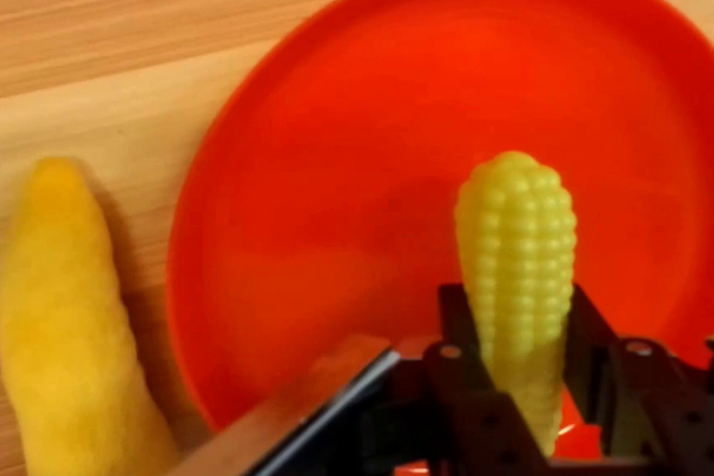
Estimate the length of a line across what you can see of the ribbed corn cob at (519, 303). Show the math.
Actual size ≈ 2.4 cm
Opposite edges: (469, 303), (569, 303)
Size in the image = 569 − 469 = 100 px
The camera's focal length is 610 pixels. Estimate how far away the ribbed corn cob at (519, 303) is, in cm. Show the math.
Depth = focal length × actual size ÷ size in the image = 610 × 2.4 ÷ 100 = 14.6 cm
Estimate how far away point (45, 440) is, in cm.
16.7
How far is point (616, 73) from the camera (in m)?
0.197
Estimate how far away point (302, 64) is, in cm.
17.6
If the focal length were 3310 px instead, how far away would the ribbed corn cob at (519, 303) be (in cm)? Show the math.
Depth = focal length × actual size ÷ size in the image = 3310 × 2.4 ÷ 100 = 79.4 cm
